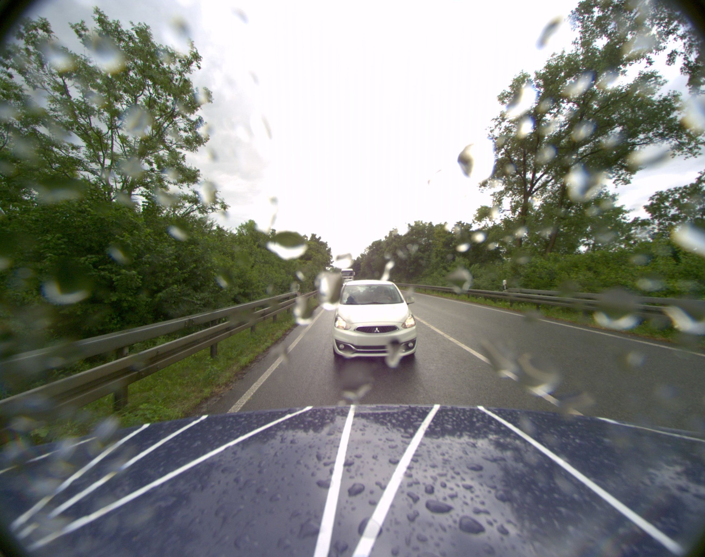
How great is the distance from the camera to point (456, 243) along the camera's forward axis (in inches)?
1040

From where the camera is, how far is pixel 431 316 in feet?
33.6

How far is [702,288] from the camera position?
6.99 metres

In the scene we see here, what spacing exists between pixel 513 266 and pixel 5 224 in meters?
19.3

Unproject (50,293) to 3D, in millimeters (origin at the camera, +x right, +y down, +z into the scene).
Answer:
(-5711, 230, 4664)

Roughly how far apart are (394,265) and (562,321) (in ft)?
118

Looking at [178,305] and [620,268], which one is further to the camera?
[620,268]

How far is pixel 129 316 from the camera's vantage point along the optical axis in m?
5.79

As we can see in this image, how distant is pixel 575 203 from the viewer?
72.1 feet

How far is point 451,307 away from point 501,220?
2251cm

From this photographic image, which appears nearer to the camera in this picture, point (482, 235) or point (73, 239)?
point (73, 239)

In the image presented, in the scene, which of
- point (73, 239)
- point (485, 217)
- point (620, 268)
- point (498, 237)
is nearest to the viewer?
point (73, 239)

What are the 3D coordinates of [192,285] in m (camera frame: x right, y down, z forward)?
(-4.46, 0.12, 6.85)

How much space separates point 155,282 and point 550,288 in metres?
15.6

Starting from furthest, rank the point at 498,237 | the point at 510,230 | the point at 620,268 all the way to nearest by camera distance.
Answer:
the point at 510,230 → the point at 498,237 → the point at 620,268

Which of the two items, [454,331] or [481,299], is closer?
[454,331]

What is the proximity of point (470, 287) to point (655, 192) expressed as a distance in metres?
26.4

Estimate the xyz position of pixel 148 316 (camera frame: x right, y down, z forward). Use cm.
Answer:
(-486, 84, 586)

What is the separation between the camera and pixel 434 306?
44.1 feet

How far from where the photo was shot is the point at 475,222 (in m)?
29.0

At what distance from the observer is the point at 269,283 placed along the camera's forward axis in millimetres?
12029

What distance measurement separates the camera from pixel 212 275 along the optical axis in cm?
813

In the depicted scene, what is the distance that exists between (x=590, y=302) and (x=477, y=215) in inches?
922
